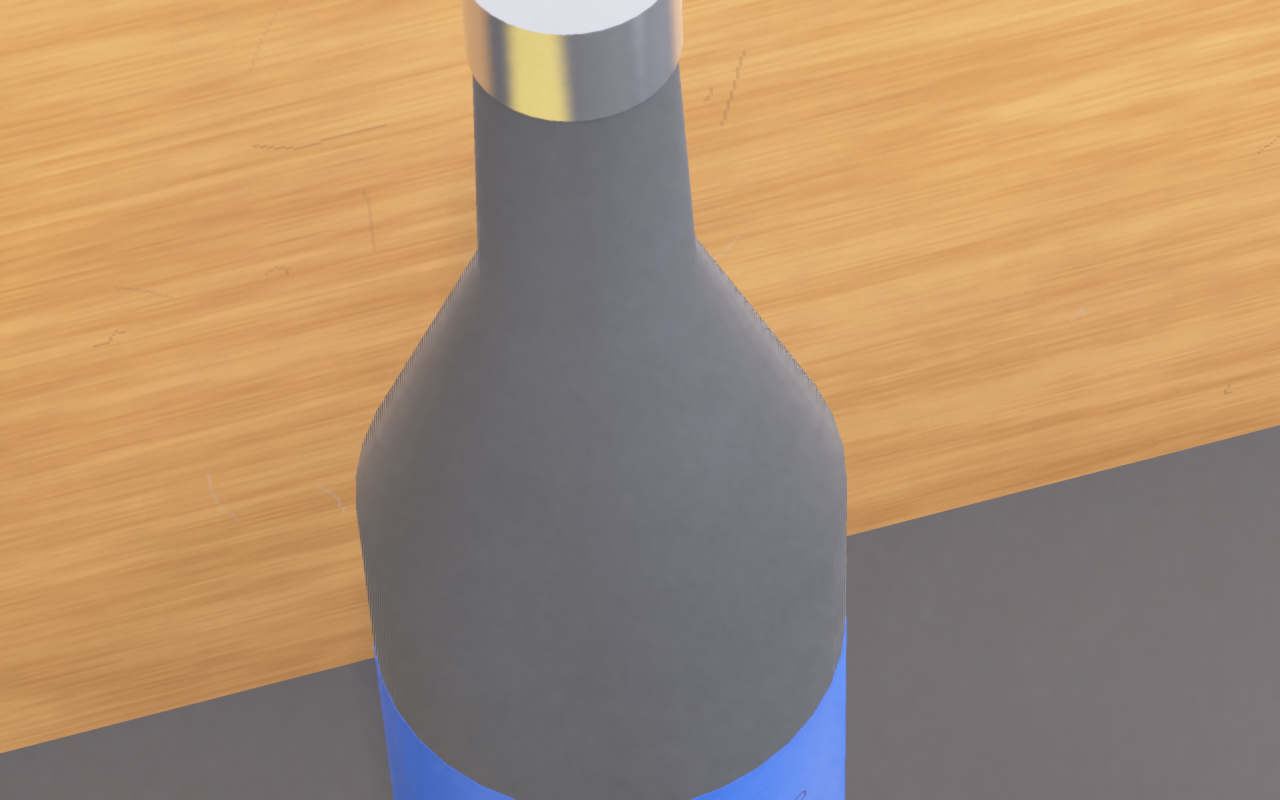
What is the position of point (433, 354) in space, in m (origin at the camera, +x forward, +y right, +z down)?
(0.662, -0.031, -0.007)

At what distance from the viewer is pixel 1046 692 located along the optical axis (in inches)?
34.93

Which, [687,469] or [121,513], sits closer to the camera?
[687,469]

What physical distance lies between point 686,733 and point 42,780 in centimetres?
23.8

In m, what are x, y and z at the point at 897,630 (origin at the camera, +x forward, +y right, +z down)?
(0.898, 0.052, 0.046)

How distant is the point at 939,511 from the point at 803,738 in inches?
8.53

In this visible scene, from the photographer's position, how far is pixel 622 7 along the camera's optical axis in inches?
23.33

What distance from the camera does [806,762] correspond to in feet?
2.332

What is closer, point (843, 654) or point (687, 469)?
point (687, 469)

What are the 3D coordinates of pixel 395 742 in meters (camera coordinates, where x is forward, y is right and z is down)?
(0.718, -0.039, 0.055)

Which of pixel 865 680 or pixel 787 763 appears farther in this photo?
pixel 865 680

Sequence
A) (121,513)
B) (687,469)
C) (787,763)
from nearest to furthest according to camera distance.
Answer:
(687,469) < (787,763) < (121,513)

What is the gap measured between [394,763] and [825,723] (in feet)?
0.235

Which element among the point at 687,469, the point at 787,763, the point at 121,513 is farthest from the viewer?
the point at 121,513

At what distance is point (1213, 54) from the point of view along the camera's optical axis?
2.725 ft

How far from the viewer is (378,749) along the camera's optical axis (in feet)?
2.898

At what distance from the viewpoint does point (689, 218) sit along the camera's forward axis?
63.6 cm

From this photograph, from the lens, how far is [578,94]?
0.599 meters

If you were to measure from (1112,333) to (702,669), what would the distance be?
0.240 meters

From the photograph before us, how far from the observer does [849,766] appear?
87.7cm

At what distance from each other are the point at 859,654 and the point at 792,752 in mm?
192

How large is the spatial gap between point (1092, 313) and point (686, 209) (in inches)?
10.25

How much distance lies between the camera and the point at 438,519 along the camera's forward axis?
664 mm
